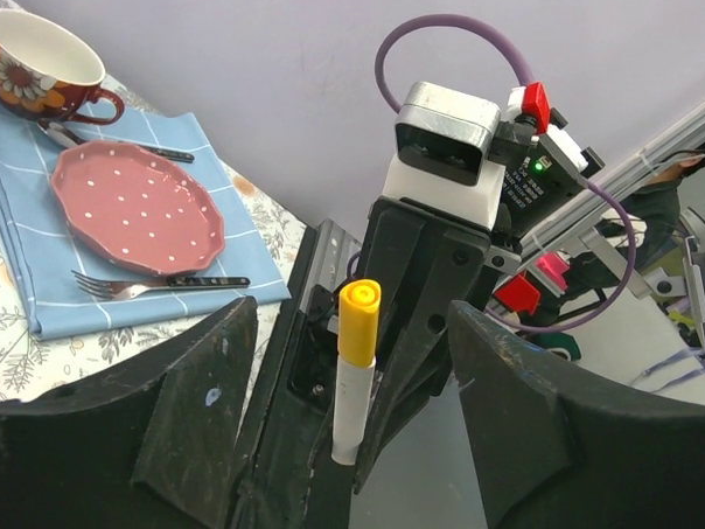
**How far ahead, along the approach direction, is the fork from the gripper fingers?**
0.173 m

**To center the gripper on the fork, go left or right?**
Left

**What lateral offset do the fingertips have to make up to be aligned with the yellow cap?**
Right 0.002 m

